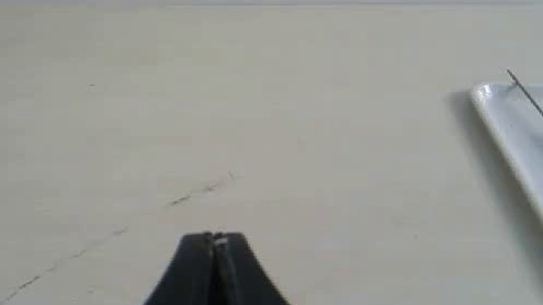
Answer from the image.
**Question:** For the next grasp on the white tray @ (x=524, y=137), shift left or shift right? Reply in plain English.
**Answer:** For the white tray @ (x=524, y=137), it's right.

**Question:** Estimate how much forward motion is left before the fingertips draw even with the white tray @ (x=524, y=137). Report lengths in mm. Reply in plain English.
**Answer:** About 314 millimeters along the axis.

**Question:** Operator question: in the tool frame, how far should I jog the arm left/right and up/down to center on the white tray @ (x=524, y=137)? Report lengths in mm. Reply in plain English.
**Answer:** Go 258 millimeters right and 91 millimeters down.

